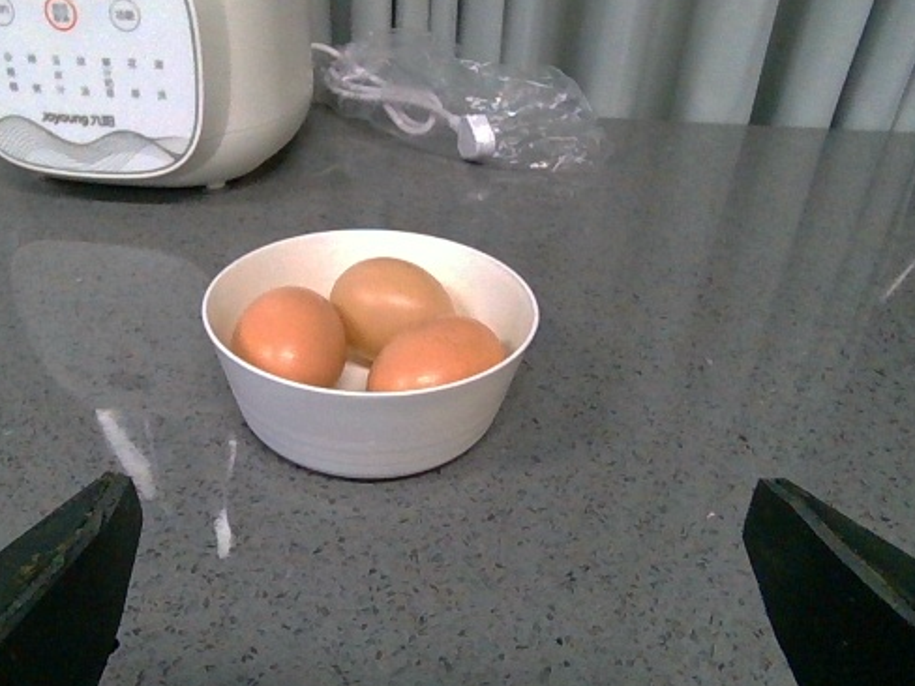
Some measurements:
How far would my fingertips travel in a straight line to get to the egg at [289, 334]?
17.1 cm

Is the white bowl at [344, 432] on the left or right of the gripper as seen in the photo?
Left

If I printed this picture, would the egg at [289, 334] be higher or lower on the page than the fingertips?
Higher

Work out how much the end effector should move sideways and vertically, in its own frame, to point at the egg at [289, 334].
Left 3.7 cm; down 6.5 cm

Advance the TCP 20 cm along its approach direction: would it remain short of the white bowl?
No

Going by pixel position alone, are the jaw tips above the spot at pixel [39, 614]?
Yes

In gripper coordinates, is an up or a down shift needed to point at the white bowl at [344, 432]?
Down

